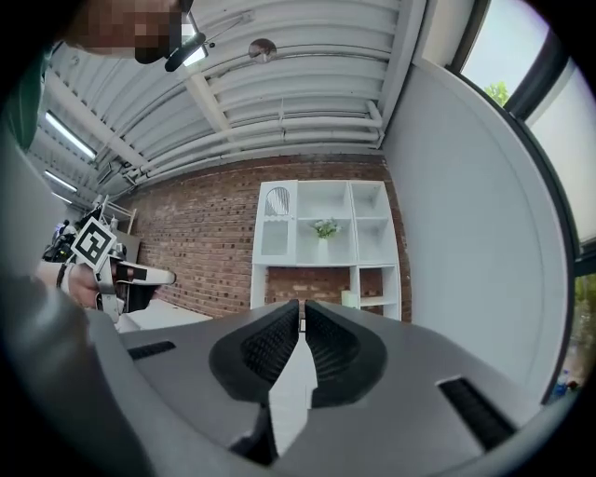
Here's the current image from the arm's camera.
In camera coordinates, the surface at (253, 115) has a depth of 4.7 ft.
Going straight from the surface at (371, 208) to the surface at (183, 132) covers 9.0 ft.
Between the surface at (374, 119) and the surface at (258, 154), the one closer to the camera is the surface at (374, 119).
